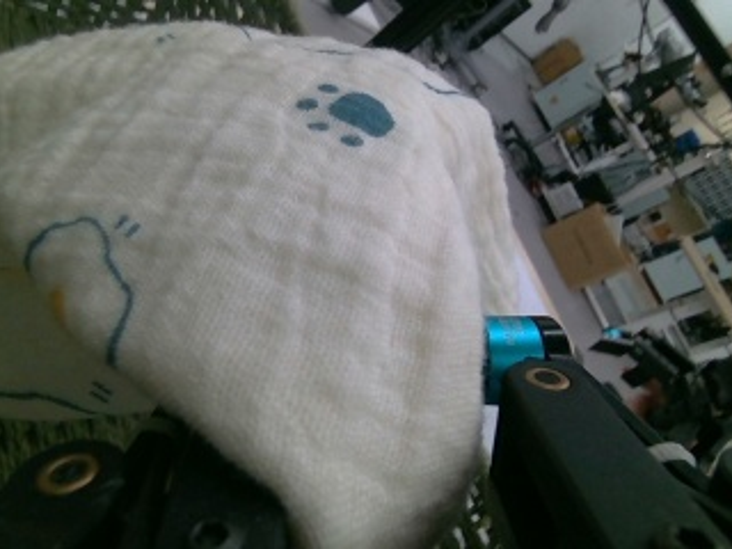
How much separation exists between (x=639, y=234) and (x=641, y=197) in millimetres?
536

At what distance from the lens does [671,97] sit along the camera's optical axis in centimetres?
384.8

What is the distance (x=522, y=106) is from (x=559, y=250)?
163.9 centimetres

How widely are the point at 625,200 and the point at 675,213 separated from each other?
1.908 feet

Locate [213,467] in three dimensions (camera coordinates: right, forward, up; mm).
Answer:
(-19, 59, -24)

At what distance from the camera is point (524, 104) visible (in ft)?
14.49

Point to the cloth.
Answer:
[271,264]

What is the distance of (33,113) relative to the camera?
78mm

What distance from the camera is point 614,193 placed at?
3.69 metres

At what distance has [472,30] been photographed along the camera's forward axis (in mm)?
3779

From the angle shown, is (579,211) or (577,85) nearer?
(579,211)

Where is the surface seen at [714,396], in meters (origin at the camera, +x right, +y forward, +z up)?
(0.314, 0.477, -0.111)

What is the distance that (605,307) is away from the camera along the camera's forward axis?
3.74 m

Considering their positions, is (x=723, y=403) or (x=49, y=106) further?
(x=723, y=403)

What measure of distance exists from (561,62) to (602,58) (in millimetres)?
328

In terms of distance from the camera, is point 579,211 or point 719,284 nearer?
point 579,211

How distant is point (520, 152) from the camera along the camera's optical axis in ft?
12.31

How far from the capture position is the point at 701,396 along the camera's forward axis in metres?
0.48
